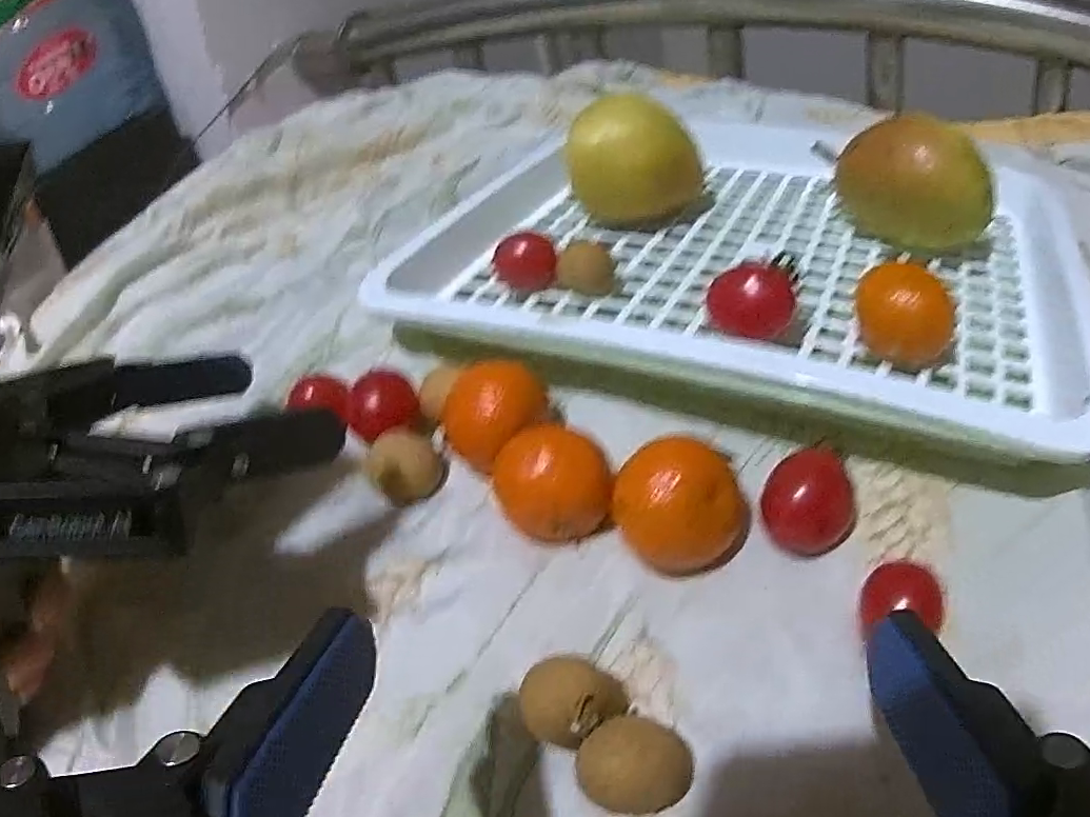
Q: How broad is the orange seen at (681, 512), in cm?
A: 3.6 centimetres
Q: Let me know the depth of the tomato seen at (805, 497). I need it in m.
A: 0.180 metres
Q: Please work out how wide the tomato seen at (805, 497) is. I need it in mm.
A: 29 millimetres
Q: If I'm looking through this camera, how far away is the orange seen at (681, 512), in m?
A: 0.176 metres
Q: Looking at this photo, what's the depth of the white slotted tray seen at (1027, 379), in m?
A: 0.219 metres
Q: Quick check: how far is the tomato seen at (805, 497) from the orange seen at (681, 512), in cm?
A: 3.7 centimetres
